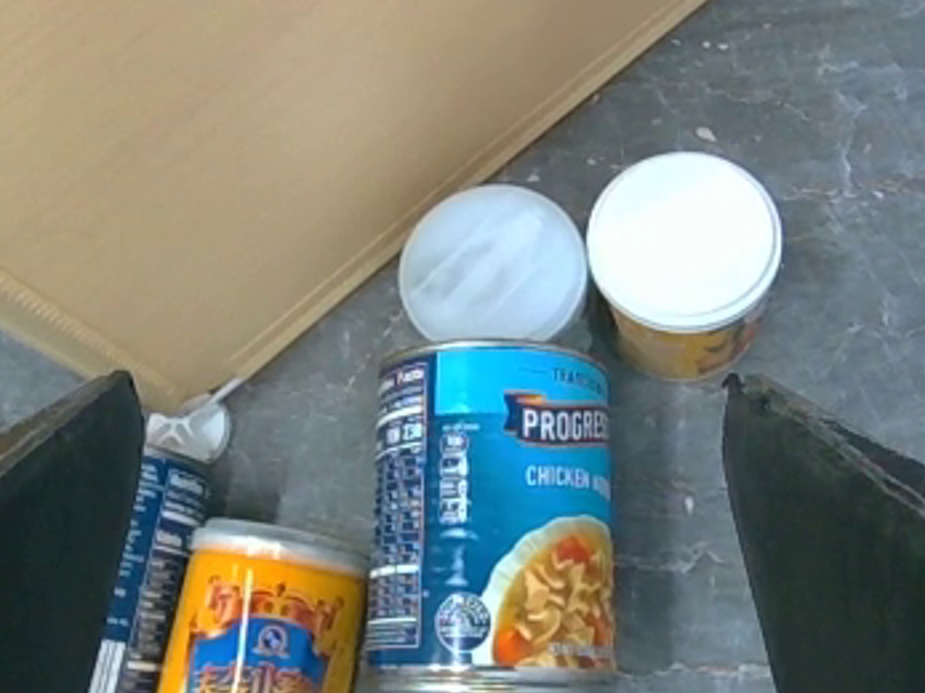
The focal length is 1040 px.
<question>If the items were listed from top to bottom as they appear in the image, would the white-lidded can seen at 686,233 come after the blue soup can seen at 489,574?</question>
<answer>No</answer>
<question>Seen from the camera, does reaching the white-lidded can seen at 686,233 from its right put the hand between the blue soup can seen at 489,574 and the white-lidded can seen at 686,233?</question>
<answer>No</answer>
<question>If a vertical crop line were drawn between the white-lidded can seen at 686,233 and the blue soup can seen at 489,574, which side, right or left, should you keep to retain the white-lidded can seen at 686,233?</question>
<answer>Right</answer>
